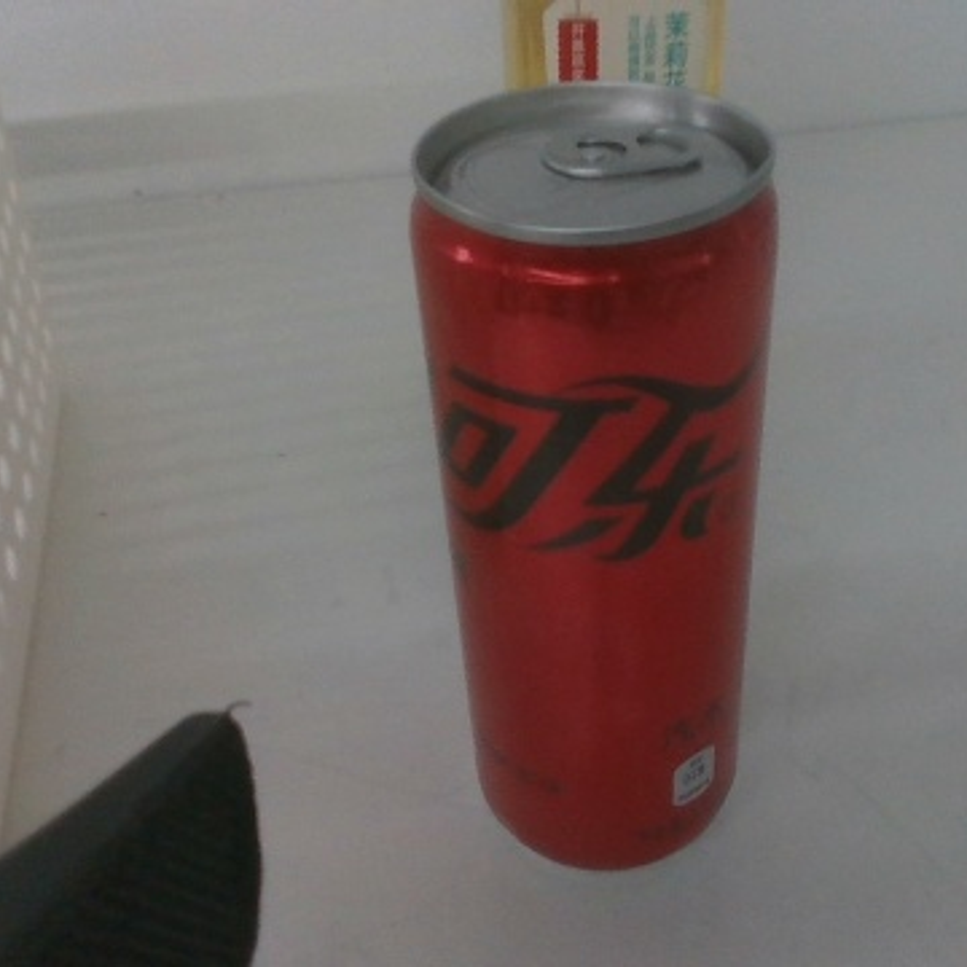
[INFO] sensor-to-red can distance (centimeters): 18.6
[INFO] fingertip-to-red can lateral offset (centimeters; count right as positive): -0.2
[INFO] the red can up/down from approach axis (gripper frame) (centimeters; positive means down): -0.4
